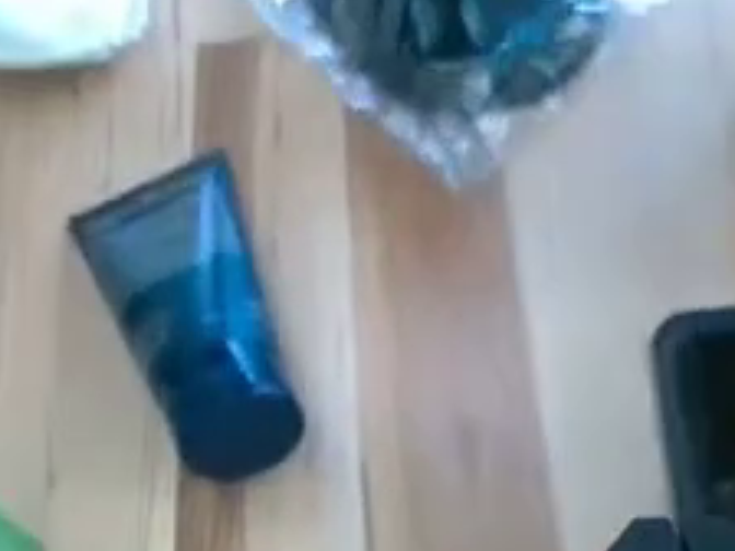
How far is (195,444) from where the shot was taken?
0.802 feet

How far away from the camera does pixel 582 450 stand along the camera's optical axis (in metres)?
0.243

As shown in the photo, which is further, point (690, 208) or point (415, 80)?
point (415, 80)

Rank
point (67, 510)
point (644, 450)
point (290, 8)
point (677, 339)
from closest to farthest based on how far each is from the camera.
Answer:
point (677, 339), point (644, 450), point (67, 510), point (290, 8)

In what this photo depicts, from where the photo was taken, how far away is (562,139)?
297 millimetres

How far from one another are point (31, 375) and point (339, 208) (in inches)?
3.50

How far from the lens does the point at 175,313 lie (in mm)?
263

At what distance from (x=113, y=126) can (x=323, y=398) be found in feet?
0.384

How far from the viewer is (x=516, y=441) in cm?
24.8

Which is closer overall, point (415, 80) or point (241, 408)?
point (241, 408)

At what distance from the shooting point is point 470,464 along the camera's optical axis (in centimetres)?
24.7

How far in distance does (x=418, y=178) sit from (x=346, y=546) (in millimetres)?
106

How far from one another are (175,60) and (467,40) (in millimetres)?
90

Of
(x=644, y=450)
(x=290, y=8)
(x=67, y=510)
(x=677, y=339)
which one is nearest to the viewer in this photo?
(x=677, y=339)

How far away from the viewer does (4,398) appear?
287mm

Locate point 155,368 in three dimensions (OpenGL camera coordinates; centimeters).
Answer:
(-4.7, -2.2, -25.9)

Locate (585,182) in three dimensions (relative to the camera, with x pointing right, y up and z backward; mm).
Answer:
(60, 25, -287)

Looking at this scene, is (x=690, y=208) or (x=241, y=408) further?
(x=690, y=208)

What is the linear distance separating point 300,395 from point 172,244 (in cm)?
5.2

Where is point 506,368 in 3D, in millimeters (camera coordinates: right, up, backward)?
(35, -23, -259)

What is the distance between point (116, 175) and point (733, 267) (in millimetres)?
174

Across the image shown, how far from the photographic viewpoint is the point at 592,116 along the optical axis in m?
0.300

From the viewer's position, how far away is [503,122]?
0.301 m
